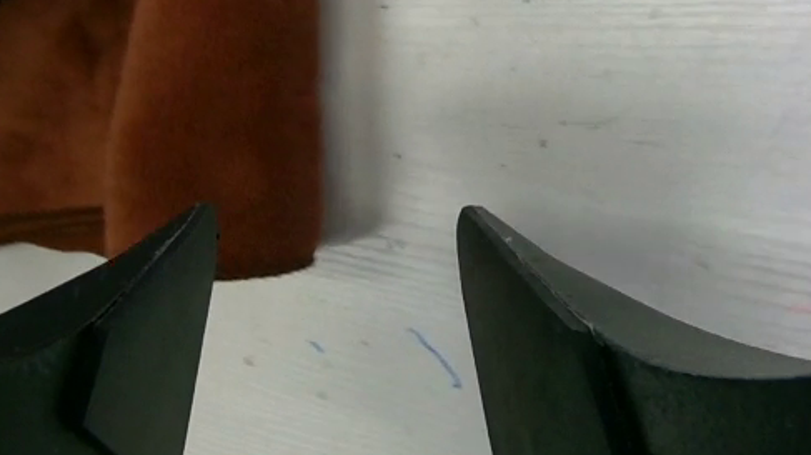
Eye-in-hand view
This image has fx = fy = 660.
**Question:** Is the brown cloth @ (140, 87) on the left or right of the gripper as seen in the photo?
**Answer:** Left

**Question:** Tell me how much farther the gripper must advance to line up with the brown cloth. [cm]
**Answer:** 5.4 centimetres

